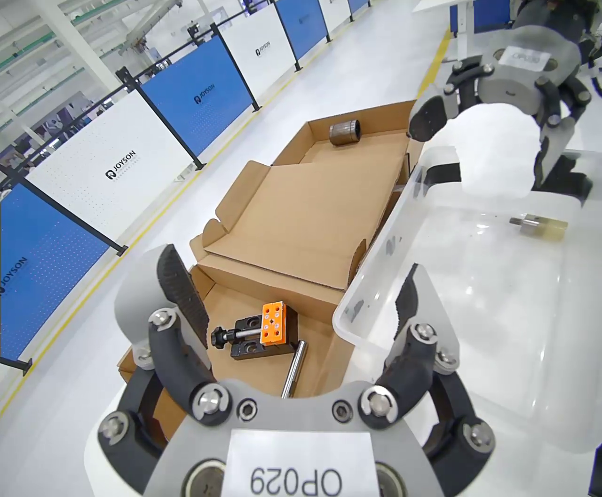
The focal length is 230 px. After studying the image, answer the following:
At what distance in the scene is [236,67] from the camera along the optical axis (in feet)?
10.242

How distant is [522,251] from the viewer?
27.4cm

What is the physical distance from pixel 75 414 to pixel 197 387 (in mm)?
2103

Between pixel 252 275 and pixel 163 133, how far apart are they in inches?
117.42

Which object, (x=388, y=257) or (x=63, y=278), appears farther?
(x=63, y=278)

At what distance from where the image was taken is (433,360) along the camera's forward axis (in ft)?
0.237

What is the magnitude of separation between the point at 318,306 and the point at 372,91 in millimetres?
2908

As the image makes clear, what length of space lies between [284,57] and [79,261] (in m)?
4.338

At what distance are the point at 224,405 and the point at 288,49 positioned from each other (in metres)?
5.197

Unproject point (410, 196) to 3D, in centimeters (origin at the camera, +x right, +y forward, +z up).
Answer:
(16.1, 30.0, 7.5)

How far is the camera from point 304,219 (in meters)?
0.408

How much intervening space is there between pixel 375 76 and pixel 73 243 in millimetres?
3756

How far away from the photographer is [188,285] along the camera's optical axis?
0.107 metres

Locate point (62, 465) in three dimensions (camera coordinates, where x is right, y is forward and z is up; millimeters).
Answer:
(-1352, 1137, -1261)

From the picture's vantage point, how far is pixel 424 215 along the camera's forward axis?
1.187 feet

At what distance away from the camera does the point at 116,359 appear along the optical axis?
148.0 centimetres

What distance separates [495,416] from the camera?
0.198 metres

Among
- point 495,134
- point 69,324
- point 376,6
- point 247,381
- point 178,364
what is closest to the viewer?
point 178,364

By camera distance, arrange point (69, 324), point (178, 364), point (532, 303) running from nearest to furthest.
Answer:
point (178, 364) → point (532, 303) → point (69, 324)

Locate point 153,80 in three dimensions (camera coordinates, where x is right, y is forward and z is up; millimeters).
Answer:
(-1502, 2352, 1876)

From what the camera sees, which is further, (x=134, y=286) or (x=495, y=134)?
(x=495, y=134)

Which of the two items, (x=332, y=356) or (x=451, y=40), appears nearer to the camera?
(x=332, y=356)

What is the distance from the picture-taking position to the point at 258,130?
9.690 ft
